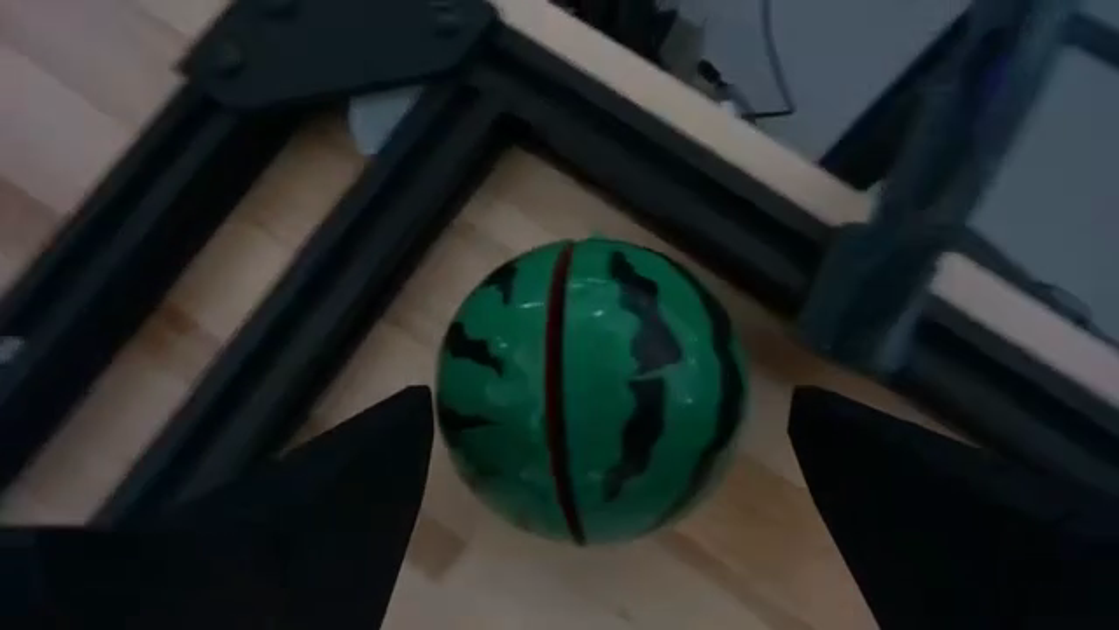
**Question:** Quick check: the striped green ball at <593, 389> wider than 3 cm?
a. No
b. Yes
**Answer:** b

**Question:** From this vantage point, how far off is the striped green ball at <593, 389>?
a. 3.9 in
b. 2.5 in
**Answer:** a

